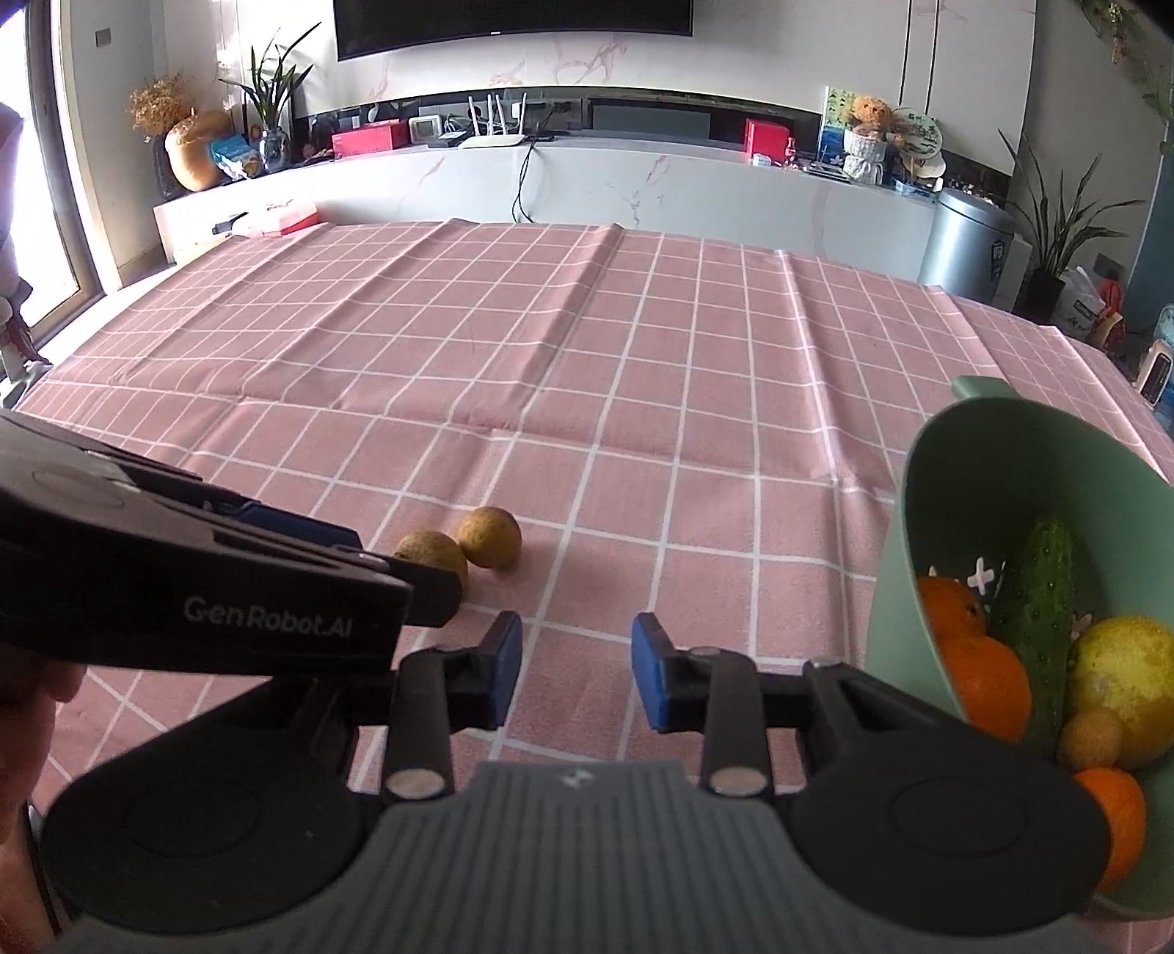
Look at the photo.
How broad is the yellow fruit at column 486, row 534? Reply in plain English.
Just about 0.9 inches.
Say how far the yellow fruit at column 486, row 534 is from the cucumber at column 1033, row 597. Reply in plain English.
8.2 inches or so.
